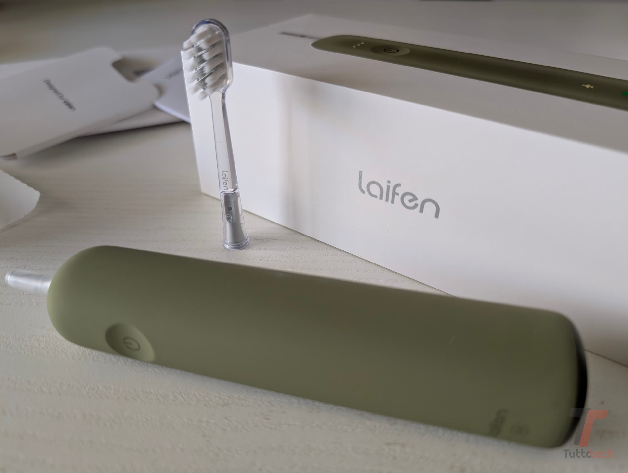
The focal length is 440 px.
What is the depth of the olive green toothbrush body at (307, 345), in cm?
12.3
